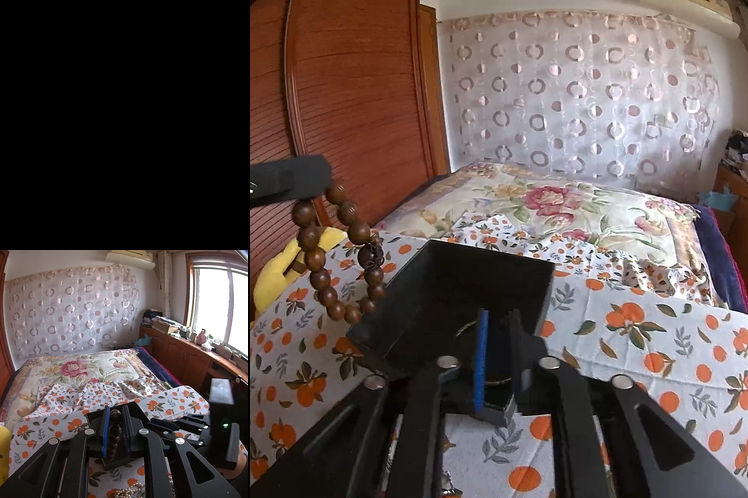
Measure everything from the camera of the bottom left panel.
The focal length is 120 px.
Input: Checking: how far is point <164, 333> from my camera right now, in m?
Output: About 1.63 meters.
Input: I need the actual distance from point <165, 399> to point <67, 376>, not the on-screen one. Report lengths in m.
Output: The distance is about 0.81 meters.
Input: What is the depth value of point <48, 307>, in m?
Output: It's roughly 1.33 meters from the lens.
